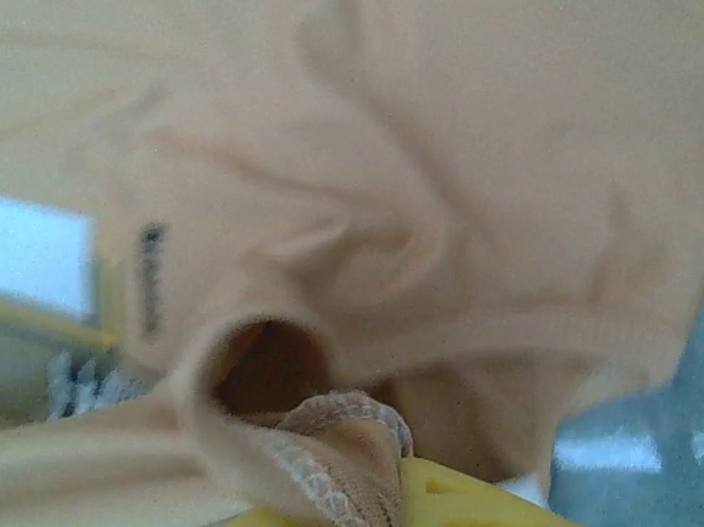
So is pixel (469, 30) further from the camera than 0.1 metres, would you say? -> yes
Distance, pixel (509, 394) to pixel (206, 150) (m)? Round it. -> 0.13 metres
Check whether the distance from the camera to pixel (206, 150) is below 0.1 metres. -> no
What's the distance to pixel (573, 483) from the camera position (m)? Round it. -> 0.18 metres
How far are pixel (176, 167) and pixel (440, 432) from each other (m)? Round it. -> 0.13 metres
